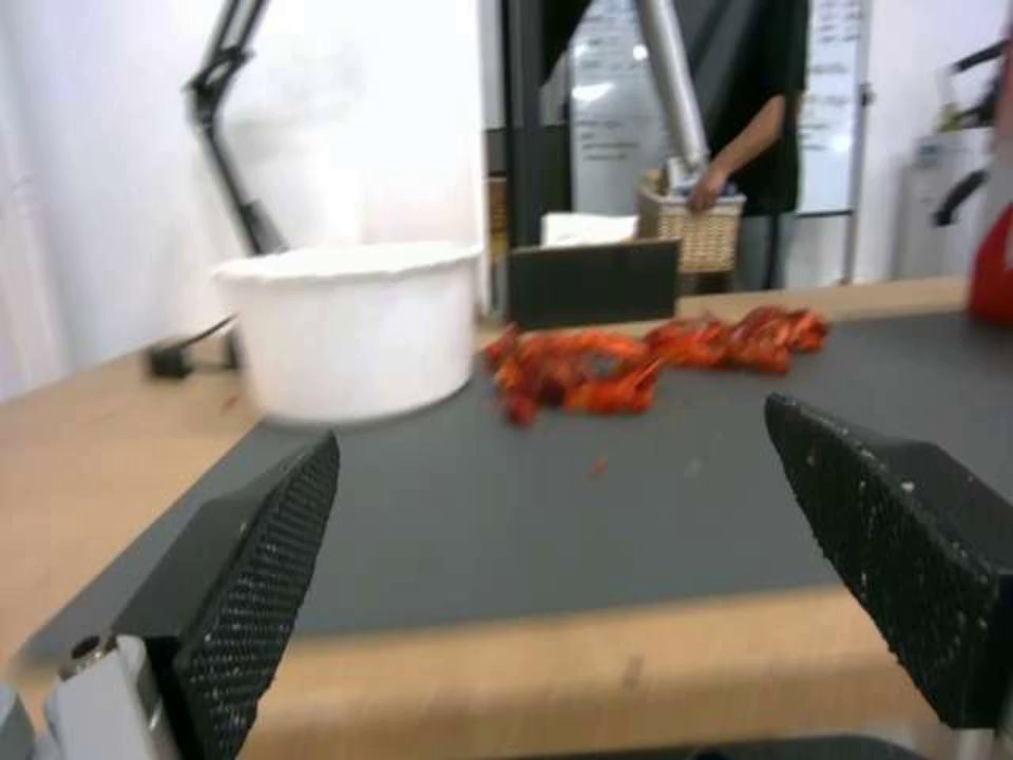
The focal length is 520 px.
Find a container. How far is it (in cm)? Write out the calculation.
Position in the image: (357, 334)
Opposite edges: (241, 342), (472, 326)
Size in the image = sqrt((472 - 241)**2 + (342 - 326)**2) = 232 px
Real size ~ 17.9 cm
Distance = focal length * real size / size in the image = 520 * 17.9 / 232 = 40.1 cm
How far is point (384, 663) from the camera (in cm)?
18.3
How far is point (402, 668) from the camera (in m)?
0.181
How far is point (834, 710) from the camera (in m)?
0.174
